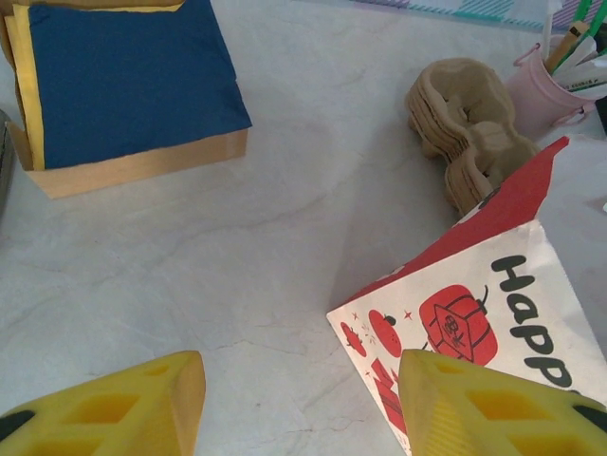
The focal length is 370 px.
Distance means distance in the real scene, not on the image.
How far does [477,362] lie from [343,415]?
0.207 metres

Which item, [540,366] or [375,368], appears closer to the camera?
[540,366]

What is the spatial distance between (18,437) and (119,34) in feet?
1.513

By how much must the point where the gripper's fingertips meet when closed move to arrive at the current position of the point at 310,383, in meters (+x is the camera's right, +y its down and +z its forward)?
(0.011, 0.113, 0.265)

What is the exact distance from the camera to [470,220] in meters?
0.201

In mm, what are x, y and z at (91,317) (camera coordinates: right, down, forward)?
(-191, 82, 341)

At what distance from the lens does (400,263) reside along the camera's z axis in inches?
16.59

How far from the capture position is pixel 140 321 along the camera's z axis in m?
0.348

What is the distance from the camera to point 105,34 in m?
0.408

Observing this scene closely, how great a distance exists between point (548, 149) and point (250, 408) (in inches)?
12.12

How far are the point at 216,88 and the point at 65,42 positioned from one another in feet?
0.548

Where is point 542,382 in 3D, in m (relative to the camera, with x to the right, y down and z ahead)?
(0.100, 0.063, 0.151)

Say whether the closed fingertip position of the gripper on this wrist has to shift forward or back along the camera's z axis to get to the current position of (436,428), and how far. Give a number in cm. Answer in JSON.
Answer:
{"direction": "back", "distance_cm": 2.2}

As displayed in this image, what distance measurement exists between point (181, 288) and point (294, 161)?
0.631 ft

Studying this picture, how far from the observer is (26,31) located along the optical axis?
1.262 ft

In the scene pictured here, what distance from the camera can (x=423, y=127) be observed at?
0.432 m

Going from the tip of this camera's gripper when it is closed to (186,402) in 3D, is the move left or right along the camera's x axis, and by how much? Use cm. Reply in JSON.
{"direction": "left", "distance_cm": 2.5}

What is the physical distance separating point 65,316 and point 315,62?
42.0 centimetres

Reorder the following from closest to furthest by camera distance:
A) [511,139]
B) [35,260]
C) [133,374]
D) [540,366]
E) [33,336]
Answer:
[133,374], [540,366], [33,336], [35,260], [511,139]

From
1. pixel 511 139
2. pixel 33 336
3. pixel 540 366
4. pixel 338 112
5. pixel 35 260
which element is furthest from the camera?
pixel 338 112

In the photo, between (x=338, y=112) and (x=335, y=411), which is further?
(x=338, y=112)

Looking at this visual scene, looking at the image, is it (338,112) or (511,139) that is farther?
(338,112)

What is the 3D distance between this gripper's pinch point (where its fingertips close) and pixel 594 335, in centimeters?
11.0

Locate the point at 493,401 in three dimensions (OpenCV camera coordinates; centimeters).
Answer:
(3.7, 3.3, 7.0)

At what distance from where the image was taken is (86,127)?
1.210 feet

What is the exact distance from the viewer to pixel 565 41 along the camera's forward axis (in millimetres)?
364

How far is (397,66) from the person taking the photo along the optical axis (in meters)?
0.530
